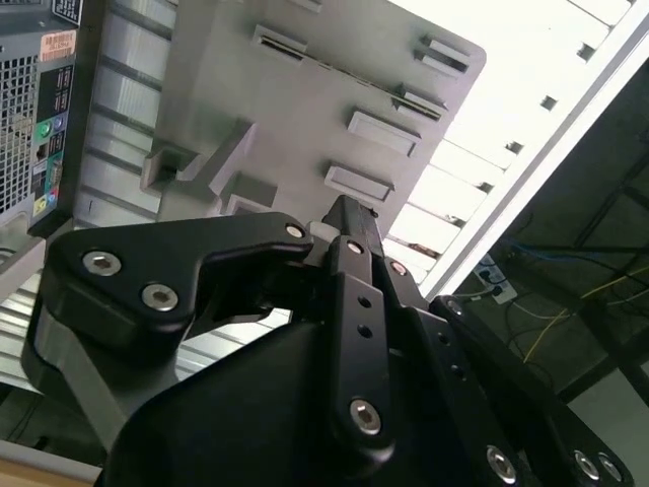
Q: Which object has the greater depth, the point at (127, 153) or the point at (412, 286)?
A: point at (127, 153)
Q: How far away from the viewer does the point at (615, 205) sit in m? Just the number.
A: 1.196
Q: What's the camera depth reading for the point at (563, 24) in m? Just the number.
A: 0.282
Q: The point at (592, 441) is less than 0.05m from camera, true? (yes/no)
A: no
